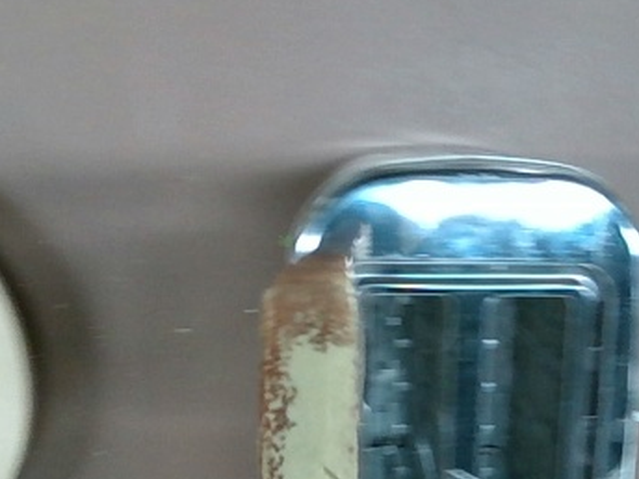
Distance of the spot at <142, 171> from the lens? ~48.0 cm
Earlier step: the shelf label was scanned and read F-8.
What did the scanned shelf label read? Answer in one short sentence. The shelf label read F-8.
Seen from the camera, which is farther off, the spot at <283, 69> or the toast seen at <311, 400>? the spot at <283, 69>
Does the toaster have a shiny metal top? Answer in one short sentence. Yes, the top of the toaster is shiny metal.
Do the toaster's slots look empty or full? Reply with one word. Empty
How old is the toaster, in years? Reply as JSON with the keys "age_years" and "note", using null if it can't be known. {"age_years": null, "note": "The toaster's age can't be told from the photo."}
